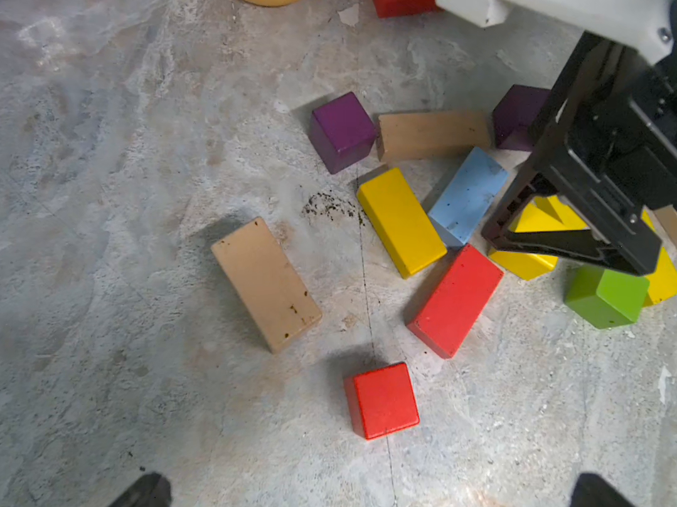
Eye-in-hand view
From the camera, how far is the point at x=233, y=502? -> 21.6 centimetres
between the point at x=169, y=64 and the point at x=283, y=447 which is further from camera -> the point at x=169, y=64
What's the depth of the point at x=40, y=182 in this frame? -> 24.3 centimetres
